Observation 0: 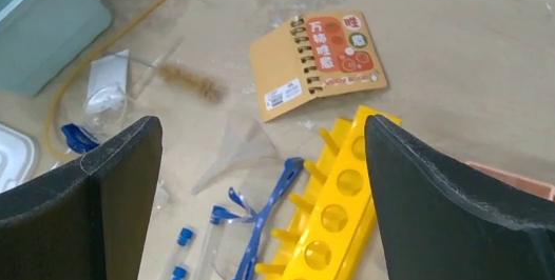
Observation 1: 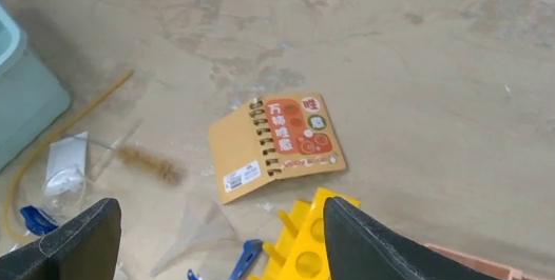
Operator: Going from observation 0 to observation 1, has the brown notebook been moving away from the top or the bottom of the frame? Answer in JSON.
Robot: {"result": "the top"}
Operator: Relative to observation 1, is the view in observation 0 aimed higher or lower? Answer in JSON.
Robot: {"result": "lower"}
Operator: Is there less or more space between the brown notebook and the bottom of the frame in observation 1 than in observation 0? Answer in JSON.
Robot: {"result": "less"}
